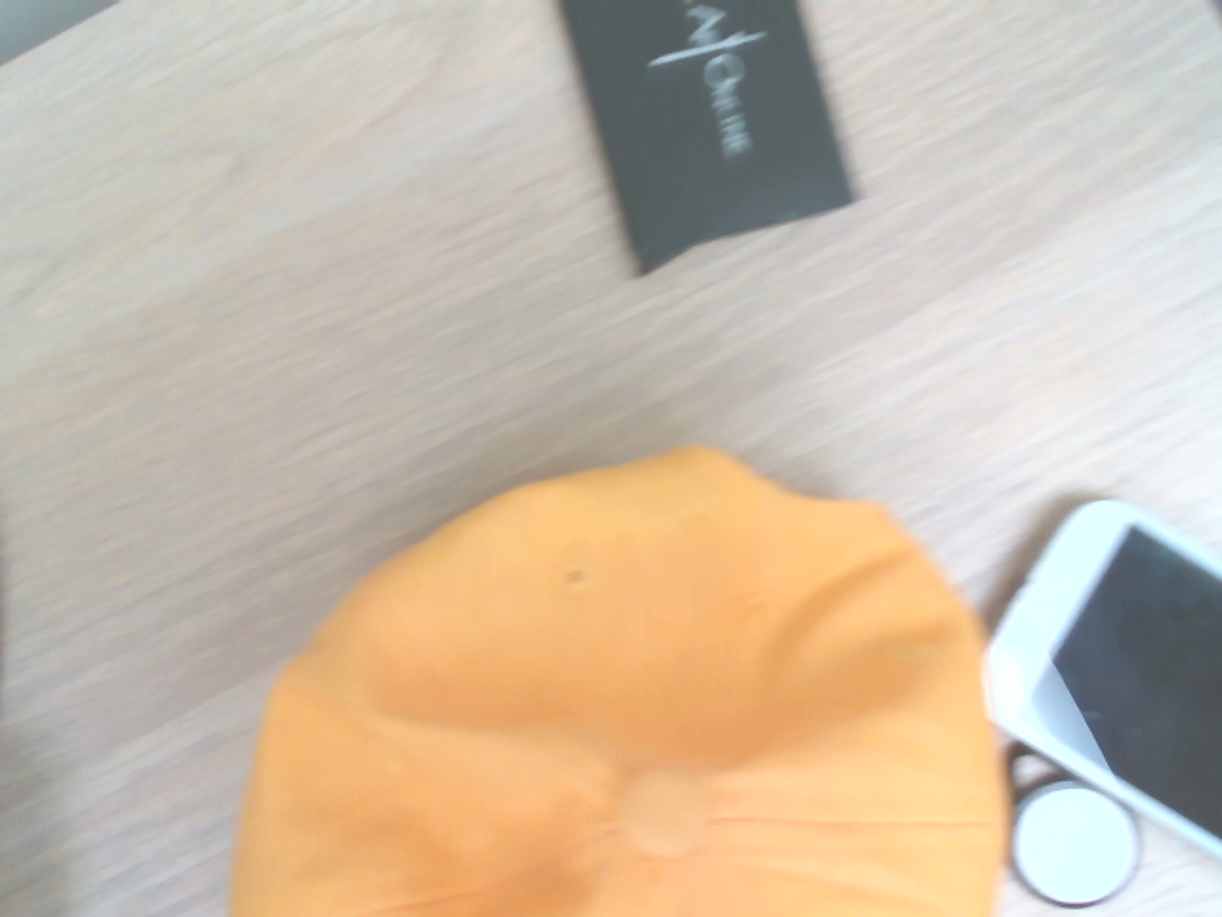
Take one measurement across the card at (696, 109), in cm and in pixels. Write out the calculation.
Physical size: about 5.8 cm
Opposite edges: (599, 138), (817, 75)
Size in the image = sqrt((817 - 599)^2 + (138 - 75)^2) = 227 px
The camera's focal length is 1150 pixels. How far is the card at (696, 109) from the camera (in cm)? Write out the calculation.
Distance from the camera = focal length * physical size / size in the image = 1150 * 5.8 / 227 = 29.4 cm
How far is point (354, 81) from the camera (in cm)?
30.3
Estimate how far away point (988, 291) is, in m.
0.30
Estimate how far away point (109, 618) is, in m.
0.30
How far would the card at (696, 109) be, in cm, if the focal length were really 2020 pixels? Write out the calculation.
Distance from the camera = focal length * physical size / size in the image = 2020 * 5.8 / 227 = 51.6 cm
